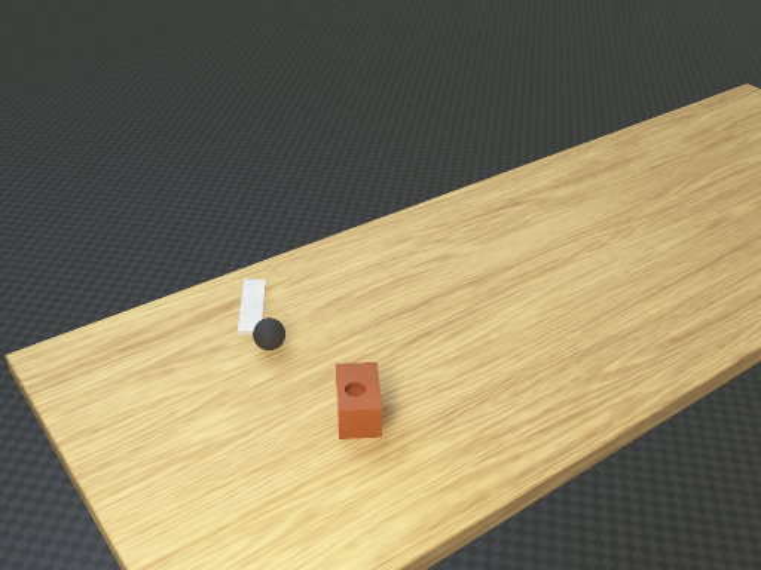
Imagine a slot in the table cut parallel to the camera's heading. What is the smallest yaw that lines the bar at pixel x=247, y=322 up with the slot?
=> 4°
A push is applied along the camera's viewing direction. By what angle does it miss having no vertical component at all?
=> 36°
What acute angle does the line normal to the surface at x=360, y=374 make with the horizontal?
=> 89°
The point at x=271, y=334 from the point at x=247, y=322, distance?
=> 69 millimetres
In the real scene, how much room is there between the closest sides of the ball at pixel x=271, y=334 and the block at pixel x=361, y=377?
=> 96 millimetres
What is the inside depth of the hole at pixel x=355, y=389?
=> 10 millimetres
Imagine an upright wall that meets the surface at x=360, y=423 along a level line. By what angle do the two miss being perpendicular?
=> 90°
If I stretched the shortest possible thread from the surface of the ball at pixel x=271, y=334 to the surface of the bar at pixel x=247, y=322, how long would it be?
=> 9 millimetres
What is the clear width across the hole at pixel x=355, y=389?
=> 23 millimetres
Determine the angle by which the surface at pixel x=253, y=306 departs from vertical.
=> 90°
